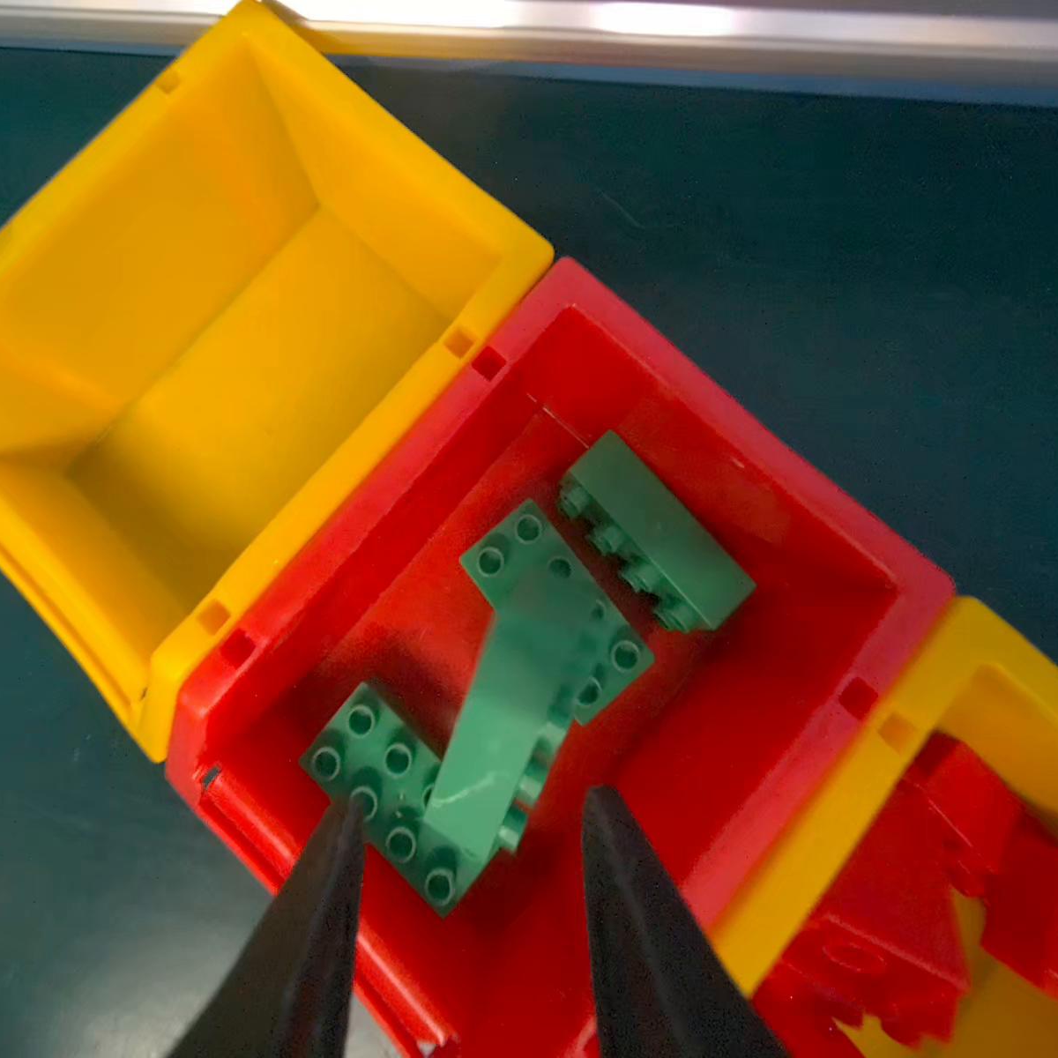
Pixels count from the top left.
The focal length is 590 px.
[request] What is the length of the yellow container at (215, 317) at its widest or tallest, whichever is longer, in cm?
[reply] 17.6
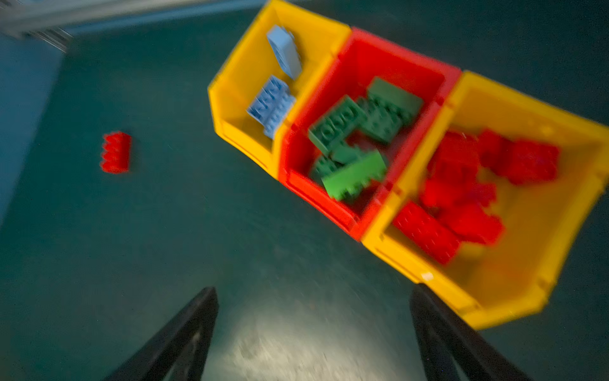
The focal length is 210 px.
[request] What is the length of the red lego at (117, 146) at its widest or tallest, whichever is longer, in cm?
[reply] 6.9
